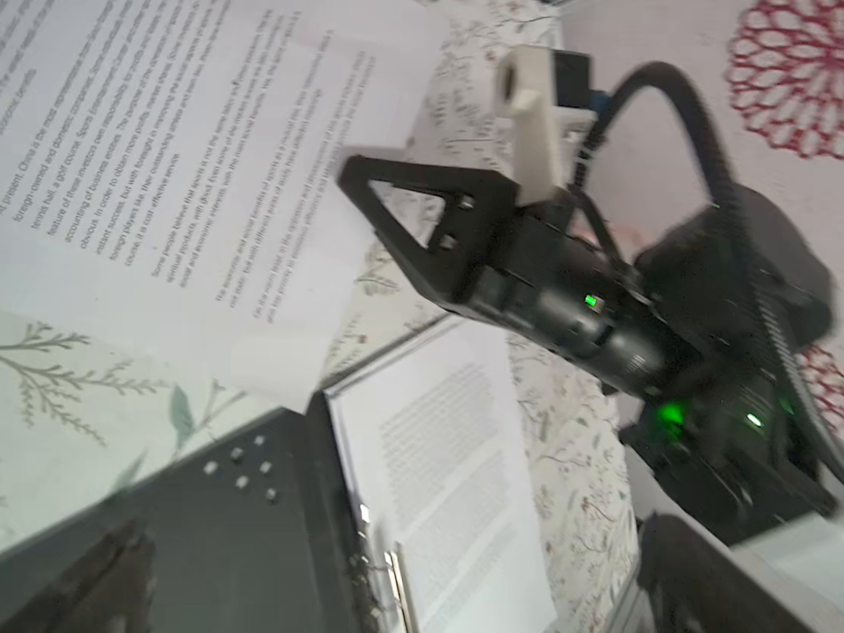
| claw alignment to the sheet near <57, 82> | Left: 6.0 in, up: 2.0 in. |
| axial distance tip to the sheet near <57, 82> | 6.9 in. |
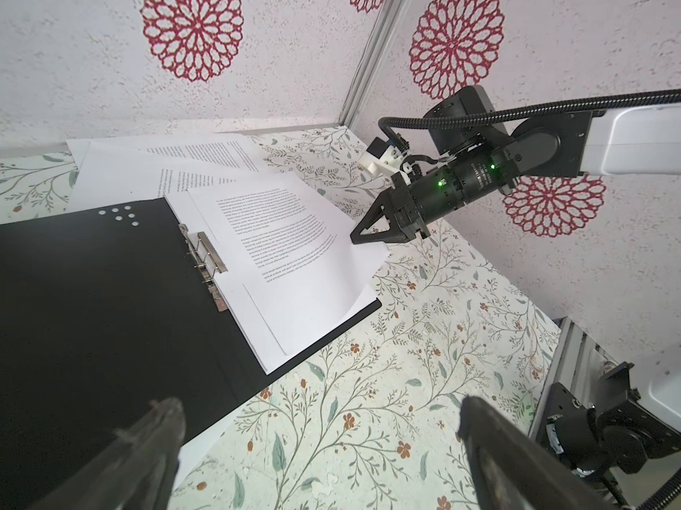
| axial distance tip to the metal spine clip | 12.1 in. |
